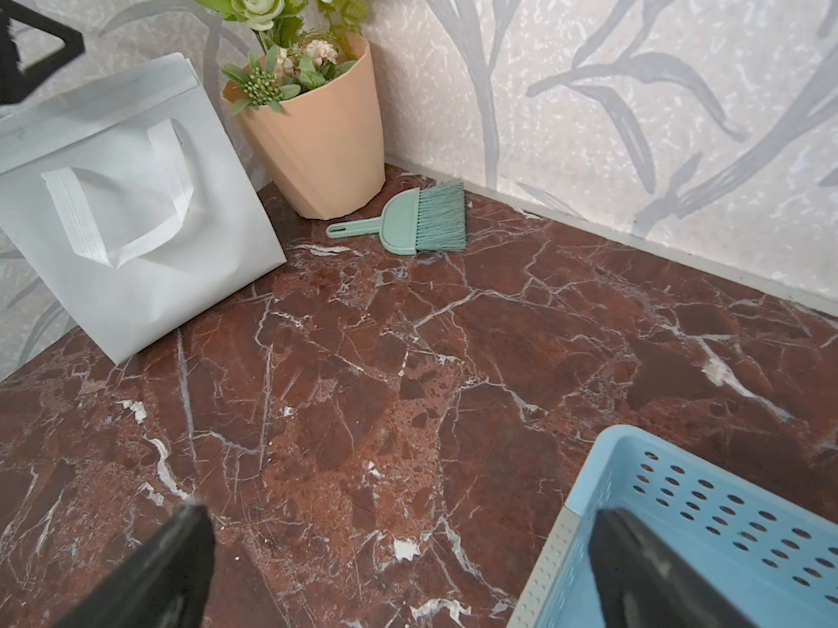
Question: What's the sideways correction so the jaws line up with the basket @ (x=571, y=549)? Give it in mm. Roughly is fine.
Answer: Maybe 98 millimetres to the right.

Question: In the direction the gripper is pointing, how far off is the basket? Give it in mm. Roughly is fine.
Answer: Something like 102 millimetres.

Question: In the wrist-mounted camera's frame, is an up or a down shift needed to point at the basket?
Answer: Go down.

